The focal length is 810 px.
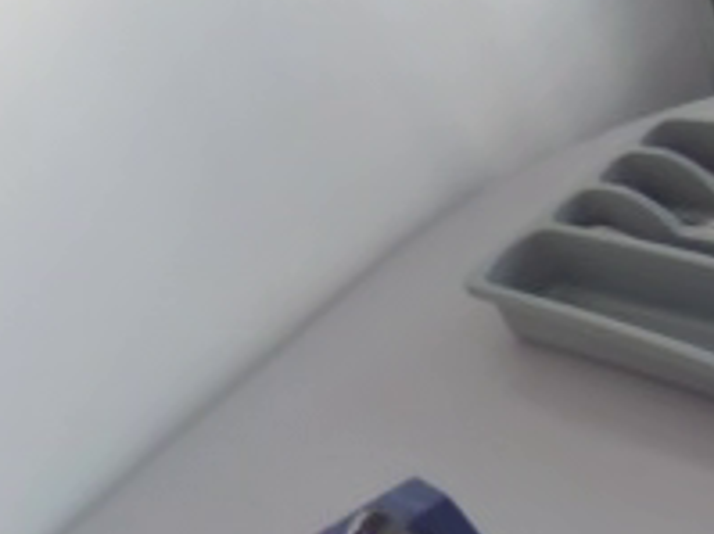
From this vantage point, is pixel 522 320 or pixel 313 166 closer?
pixel 522 320

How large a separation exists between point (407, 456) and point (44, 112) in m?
0.417

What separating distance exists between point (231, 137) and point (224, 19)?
115mm

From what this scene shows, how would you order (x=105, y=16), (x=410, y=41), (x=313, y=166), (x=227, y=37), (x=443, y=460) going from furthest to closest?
(x=410, y=41), (x=313, y=166), (x=227, y=37), (x=105, y=16), (x=443, y=460)

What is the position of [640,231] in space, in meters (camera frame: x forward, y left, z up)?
(0.641, -0.233, 0.033)

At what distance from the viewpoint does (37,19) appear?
64.3 cm

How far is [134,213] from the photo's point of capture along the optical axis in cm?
71.5

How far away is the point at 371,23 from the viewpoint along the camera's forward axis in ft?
2.763

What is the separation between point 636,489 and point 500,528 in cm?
8.6

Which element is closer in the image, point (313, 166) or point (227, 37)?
point (227, 37)

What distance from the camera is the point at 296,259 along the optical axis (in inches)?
32.19

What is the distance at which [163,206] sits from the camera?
2.393 feet

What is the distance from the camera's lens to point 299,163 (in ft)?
2.657

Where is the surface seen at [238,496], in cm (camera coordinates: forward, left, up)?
(61.6, 9.3, -17.9)

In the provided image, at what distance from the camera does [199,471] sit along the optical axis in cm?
67.0

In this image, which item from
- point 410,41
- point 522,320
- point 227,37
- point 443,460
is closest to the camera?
point 443,460

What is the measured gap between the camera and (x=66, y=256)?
2.234ft

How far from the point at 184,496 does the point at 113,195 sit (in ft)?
0.893

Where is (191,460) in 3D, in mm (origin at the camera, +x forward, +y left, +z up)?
(689, 145, -169)

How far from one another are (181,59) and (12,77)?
0.522 ft

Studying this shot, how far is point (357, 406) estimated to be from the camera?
65.2 centimetres

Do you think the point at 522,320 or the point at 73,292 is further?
the point at 73,292

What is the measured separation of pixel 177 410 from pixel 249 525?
0.207 metres
